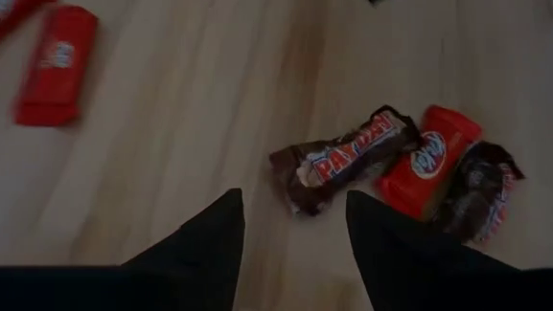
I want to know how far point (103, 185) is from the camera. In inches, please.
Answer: approx. 7.1in
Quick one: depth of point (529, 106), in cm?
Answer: approx. 24.2cm
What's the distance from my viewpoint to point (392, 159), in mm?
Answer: approx. 206mm
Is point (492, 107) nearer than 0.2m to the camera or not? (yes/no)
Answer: no
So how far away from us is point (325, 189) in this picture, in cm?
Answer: approx. 18.2cm
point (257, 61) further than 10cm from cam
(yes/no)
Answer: yes
